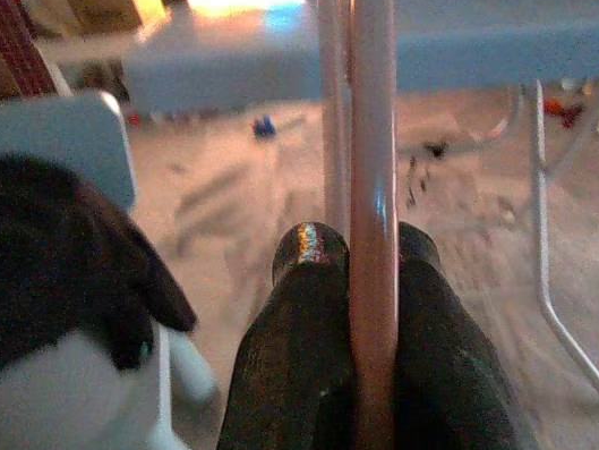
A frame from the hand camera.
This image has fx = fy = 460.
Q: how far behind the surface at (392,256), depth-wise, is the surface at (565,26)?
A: About 24.0 centimeters.
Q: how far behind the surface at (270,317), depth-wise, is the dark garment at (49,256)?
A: About 38.7 centimeters.
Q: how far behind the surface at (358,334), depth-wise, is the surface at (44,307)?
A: About 37.2 centimeters.
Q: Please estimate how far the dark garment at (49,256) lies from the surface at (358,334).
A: About 46.3 centimeters.
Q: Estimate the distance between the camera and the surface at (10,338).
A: About 41.1 centimeters.
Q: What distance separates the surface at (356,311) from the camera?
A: About 6.3 centimeters.
